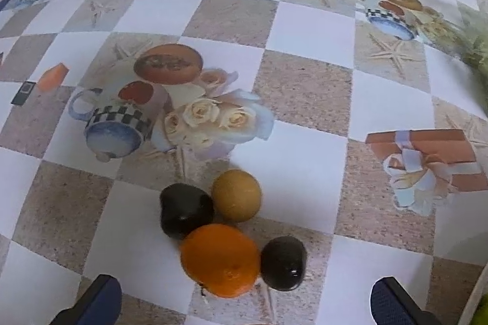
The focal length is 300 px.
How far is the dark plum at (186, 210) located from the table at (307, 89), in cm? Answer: 11.3 cm
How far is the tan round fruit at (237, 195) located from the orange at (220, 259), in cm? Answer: 3.5 cm
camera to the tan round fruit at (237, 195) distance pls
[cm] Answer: 14.7 cm
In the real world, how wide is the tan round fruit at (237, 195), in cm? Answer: 2.4 cm
